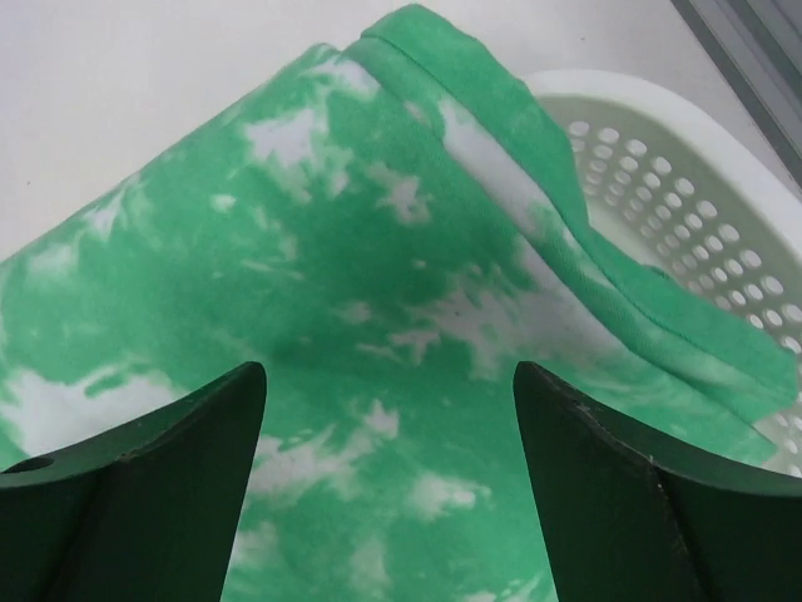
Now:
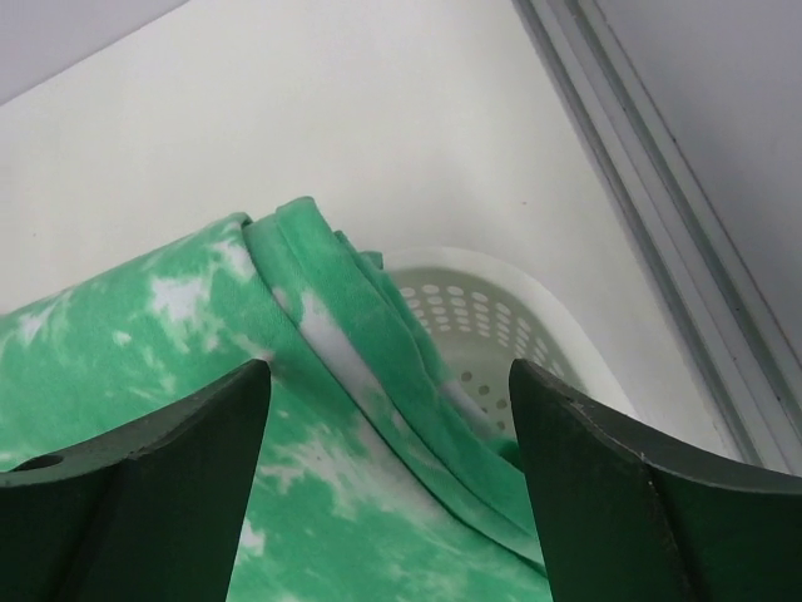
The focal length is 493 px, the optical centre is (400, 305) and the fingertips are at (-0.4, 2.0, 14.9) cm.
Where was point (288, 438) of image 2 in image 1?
[424, 294]
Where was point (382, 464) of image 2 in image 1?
[549, 293]
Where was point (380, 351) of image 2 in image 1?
[541, 157]
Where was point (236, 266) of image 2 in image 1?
[353, 83]
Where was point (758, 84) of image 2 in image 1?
out of view
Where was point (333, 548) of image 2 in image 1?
[473, 415]
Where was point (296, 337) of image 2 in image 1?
[443, 155]
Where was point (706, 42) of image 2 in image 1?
out of view
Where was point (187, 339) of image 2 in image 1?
[307, 184]
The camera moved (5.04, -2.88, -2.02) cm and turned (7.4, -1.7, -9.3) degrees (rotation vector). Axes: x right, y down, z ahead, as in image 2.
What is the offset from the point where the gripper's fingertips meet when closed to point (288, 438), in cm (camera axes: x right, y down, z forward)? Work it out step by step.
Match in image 1: (424, 294)
Lens distortion: small
With the camera's turn undone = (424, 294) rotated by (-7.4, 1.7, 9.3) degrees = (435, 363)
Disparity in x = 435 - 288 = 147 px
Pixels from centre = 435 - 400 = 35 px
Depth = (focal length · move right - pixels from centre · move ahead) / disparity = (493 · 5.04 - 35 · (-2.02)) / 147 = (2484.72 - (-70.7)) / 147 = 2555.42 / 147 = 17.4 cm
Right of the camera = (x - centre x) · depth / focal length = (288 - 400) · 17.4 / 493 = -4.0 cm
Down from the camera = (y - centre y) · depth / focal length = (438 - 305) · 17.4 / 493 = 4.7 cm
Offset = (right, down, depth) - fingertips = (-4.0, 4.7, 17.4) - (-0.4, 2.0, 14.9) = (-3.6, 2.7, 2.5) cm
Would the fingertips close on that exact spot? no
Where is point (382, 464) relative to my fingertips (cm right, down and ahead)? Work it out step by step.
Match in image 1: (549, 293)
Lens distortion: small
With the camera's turn undone = (549, 293) rotated by (-7.4, 1.7, 9.3) degrees = (561, 383)
Disparity in x = 561 - 382 = 179 px
Pixels from centre = 561 - 400 = 161 px
Depth = (focal length · move right - pixels from centre · move ahead) / disparity = (493 · 5.04 - 161 · (-2.02)) / 179 = (2484.72 - (-325.22)) / 179 = 2809.94 / 179 = 15.7 cm
Right of the camera = (x - centre x) · depth / focal length = (382 - 400) · 15.7 / 493 = -0.6 cm
Down from the camera = (y - centre y) · depth / focal length = (464 - 305) · 15.7 / 493 = 5.1 cm
Offset = (right, down, depth) - fingertips = (-0.6, 5.1, 15.7) - (-0.4, 2.0, 14.9) = (-0.2, 3.1, 0.8) cm
Would the fingertips close on that exact spot? no
